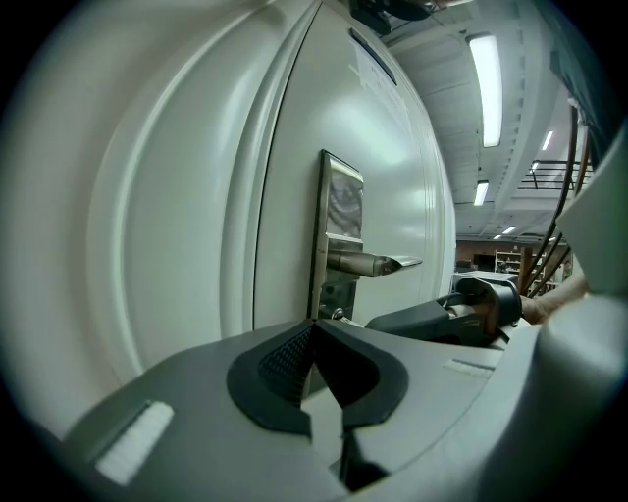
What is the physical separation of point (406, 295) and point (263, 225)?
16.27 inches

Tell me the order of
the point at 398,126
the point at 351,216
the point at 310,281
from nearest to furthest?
the point at 310,281 < the point at 351,216 < the point at 398,126

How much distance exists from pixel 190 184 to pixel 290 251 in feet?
0.317

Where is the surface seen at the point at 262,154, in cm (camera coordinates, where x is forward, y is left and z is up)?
(11.3, 4.4, 8.1)

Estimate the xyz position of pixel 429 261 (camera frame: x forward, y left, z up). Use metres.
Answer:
(0.512, -0.468, -0.053)

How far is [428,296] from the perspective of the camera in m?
0.571

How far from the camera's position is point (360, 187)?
0.605 feet

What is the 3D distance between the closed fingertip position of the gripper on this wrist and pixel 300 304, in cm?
4.5

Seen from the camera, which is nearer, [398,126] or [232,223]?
[232,223]

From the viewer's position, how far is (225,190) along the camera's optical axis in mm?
93

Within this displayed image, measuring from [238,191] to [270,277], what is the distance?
0.252ft

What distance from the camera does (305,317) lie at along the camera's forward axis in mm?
154

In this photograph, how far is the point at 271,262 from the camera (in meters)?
0.128

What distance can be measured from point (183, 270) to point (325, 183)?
5.80 inches

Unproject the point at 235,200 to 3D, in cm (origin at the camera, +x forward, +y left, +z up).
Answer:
(10.1, 5.8, 3.6)

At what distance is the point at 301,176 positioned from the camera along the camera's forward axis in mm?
141

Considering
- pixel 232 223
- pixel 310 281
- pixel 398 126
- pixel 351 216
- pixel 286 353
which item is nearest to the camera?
pixel 286 353

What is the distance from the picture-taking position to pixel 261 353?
59mm

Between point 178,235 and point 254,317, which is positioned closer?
point 178,235

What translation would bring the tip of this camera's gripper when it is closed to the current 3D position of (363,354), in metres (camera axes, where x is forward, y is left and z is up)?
(-0.052, -0.015, 0.005)

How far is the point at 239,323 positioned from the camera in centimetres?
10.9

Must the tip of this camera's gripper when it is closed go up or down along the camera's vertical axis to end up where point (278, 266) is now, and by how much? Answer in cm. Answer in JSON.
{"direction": "up", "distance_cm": 3.7}

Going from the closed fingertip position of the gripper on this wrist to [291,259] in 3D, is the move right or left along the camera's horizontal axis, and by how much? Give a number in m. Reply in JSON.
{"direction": "left", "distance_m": 0.029}

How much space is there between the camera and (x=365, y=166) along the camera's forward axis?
208 millimetres

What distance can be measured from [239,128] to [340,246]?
0.480 feet

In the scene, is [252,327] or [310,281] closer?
[252,327]

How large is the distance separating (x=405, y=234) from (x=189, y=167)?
389 millimetres
